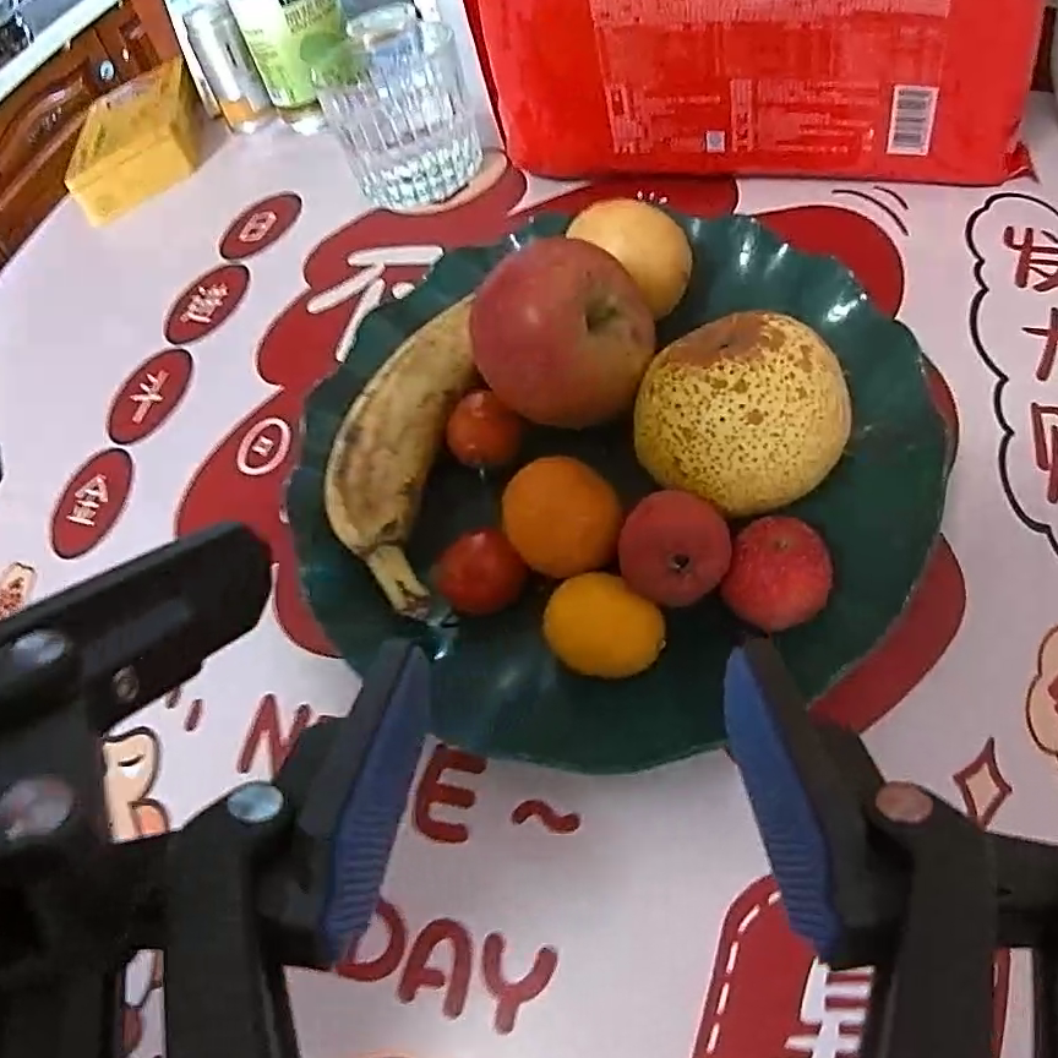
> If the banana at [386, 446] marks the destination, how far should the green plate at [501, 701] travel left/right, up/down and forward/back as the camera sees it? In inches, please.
left 1.7, up 3.0 and forward 1.4
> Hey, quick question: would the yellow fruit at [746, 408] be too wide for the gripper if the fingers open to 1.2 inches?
yes
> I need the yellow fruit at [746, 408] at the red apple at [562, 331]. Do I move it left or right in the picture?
left
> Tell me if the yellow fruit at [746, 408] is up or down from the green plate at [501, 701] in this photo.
up
